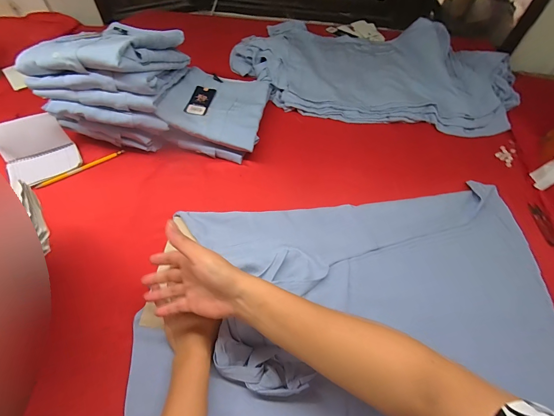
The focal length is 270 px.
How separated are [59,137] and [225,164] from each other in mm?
375

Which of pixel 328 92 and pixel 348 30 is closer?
pixel 328 92

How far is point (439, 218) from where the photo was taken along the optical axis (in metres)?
0.544

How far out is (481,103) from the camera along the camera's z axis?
704mm

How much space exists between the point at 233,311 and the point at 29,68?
544mm

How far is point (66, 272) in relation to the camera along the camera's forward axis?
0.450m

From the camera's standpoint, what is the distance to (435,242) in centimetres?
52.7

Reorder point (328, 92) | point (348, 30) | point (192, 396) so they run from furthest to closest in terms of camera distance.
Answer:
1. point (348, 30)
2. point (328, 92)
3. point (192, 396)

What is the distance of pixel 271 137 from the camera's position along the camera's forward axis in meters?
0.655

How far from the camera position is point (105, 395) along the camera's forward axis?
0.394 meters

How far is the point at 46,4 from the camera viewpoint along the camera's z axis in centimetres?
93.2

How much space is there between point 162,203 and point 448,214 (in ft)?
1.928

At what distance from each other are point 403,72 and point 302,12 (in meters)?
0.752

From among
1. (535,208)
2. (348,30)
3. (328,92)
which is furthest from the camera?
(348,30)

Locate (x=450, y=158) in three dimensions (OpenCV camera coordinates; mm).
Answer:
(405, -116, 636)

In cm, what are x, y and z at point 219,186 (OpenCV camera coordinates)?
(-12.6, -4.8, 59.6)

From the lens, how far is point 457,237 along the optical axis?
532 mm

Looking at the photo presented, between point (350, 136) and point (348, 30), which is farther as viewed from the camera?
point (348, 30)

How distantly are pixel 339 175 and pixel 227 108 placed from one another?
298 millimetres

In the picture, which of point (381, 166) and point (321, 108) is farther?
point (321, 108)

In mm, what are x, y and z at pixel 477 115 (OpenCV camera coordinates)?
(508, -234, 690)

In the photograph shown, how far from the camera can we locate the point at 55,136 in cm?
60.6

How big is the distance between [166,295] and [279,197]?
1.017 ft
